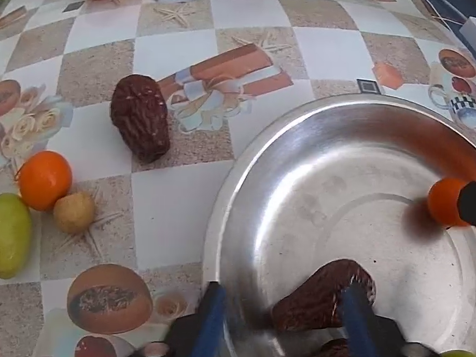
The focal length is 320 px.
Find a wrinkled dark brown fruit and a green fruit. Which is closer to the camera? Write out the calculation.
Wrinkled dark brown fruit: pixel (311, 307), depth ≈ 15.3 cm
Green fruit: pixel (9, 258), depth ≈ 12.7 cm
Comparison: 12.7 < 15.3
Answer: green fruit
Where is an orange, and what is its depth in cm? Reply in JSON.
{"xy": [43, 179], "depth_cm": 14.4}
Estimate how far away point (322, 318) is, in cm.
15.1
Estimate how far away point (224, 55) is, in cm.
22.9
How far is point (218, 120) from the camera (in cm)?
21.2
